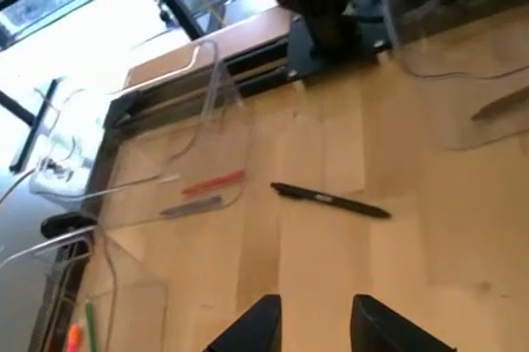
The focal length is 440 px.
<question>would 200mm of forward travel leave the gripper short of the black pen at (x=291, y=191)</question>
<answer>yes</answer>
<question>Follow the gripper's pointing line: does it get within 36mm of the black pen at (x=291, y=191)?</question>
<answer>no</answer>
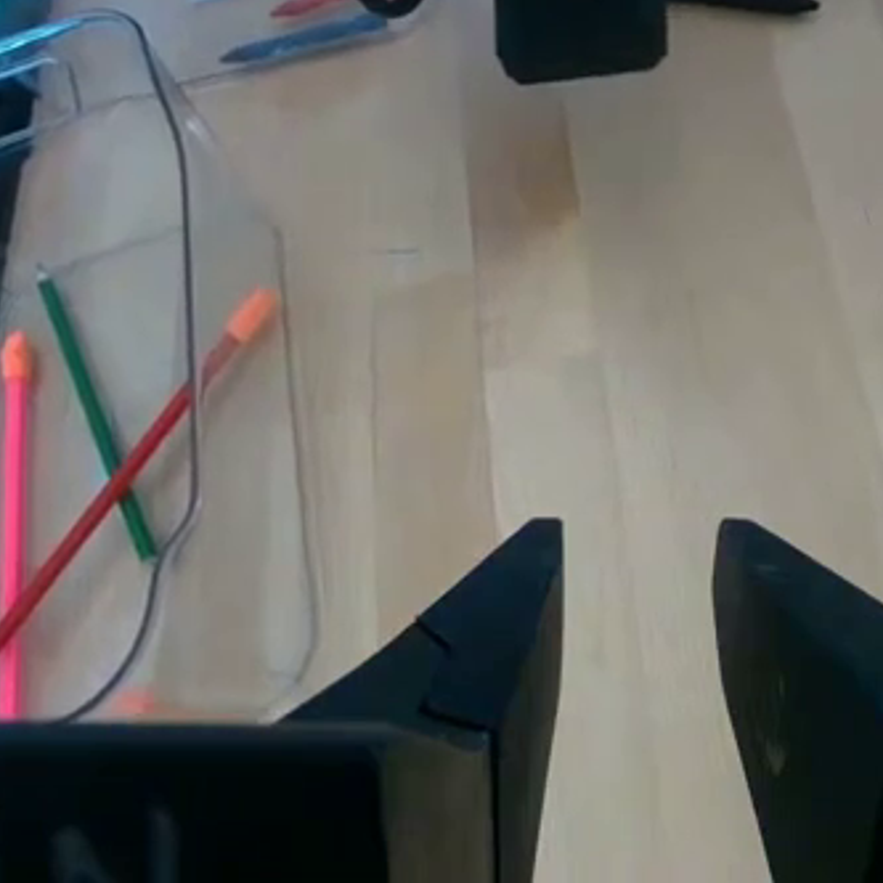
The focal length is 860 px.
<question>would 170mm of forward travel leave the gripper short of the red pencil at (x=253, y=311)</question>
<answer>yes</answer>
